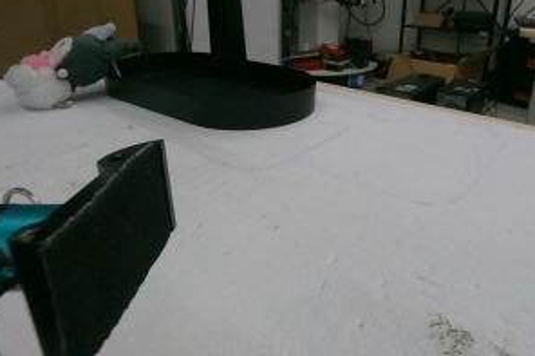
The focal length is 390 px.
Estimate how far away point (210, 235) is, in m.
0.22
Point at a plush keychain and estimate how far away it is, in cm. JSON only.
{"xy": [51, 74], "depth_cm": 41.1}
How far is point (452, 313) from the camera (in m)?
0.17
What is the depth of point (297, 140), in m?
0.35
